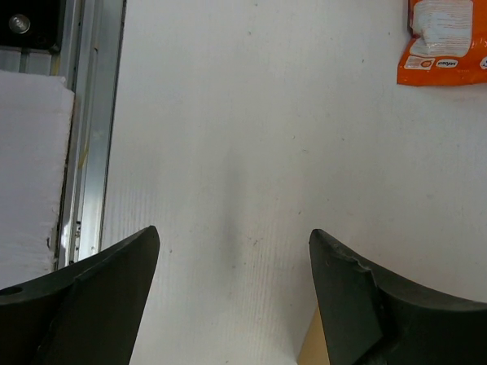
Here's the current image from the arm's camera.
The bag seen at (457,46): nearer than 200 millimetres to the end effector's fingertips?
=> No.
